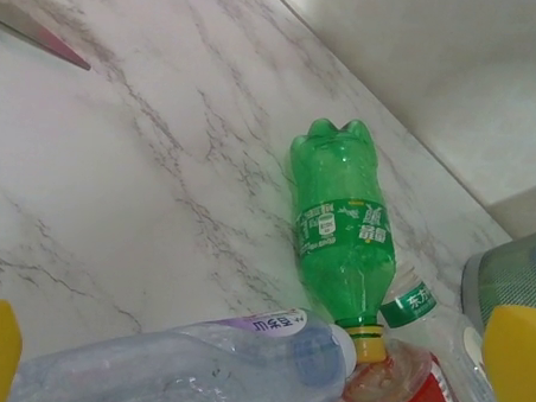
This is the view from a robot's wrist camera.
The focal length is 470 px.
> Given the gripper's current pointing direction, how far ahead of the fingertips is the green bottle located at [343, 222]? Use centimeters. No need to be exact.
17 centimeters
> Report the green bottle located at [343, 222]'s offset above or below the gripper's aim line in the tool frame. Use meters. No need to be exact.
Down by 0.09 meters
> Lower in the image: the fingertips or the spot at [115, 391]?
The spot at [115, 391]
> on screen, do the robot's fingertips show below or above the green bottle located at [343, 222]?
Below
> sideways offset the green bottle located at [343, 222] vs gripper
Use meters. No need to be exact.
Right by 0.06 meters
